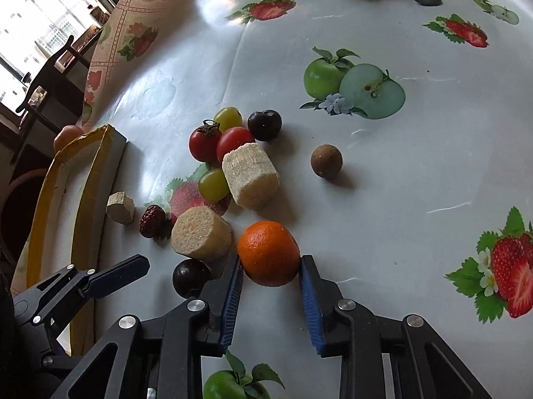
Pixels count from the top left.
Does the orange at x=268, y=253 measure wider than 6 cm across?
no
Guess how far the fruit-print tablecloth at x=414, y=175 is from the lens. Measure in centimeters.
13.5 cm
